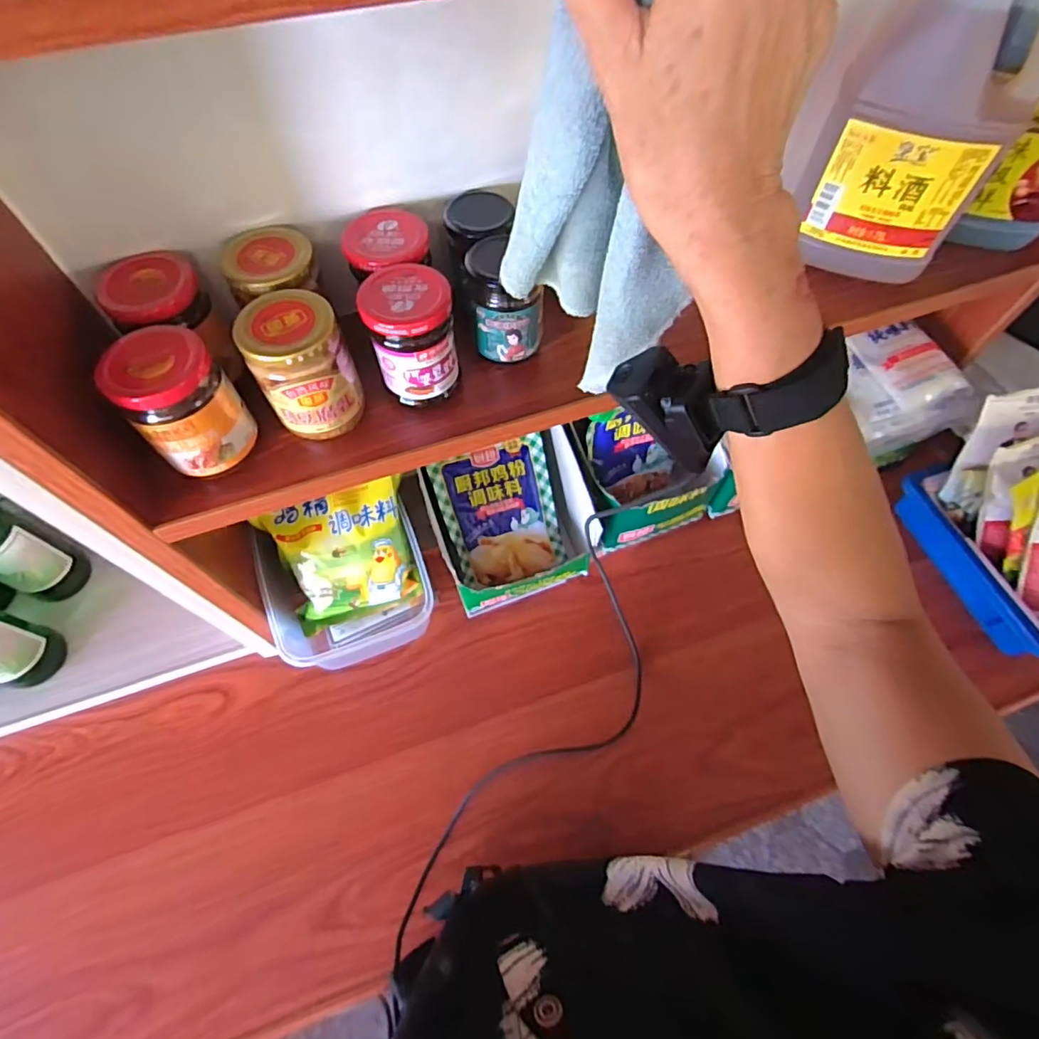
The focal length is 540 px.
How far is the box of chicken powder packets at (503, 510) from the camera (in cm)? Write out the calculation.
Edges: (480, 451), (531, 596)
Actual span ≈ 18.1 cm
Span in the image = √((531 − 480)² + (596 − 451)²) = 154 px
Distance = focal length × actual span ÷ span in the image = 540 × 18.1 ÷ 154 = 63.5 cm
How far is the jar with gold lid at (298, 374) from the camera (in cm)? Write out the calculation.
Edges: (270, 293), (329, 439)
Actual span ≈ 11.4 cm
Span in the image = √((329 − 270)² + (439 − 293)²) = 157 px
Distance = focal length × actual span ÷ span in the image = 540 × 11.4 ÷ 157 = 39.2 cm
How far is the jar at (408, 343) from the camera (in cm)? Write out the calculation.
Edges: (407, 264), (407, 405)
Actual span ≈ 10.9 cm
Span in the image = 405 − 264 = 141 px
Distance = focal length × actual span ÷ span in the image = 540 × 10.9 ÷ 141 = 41.7 cm
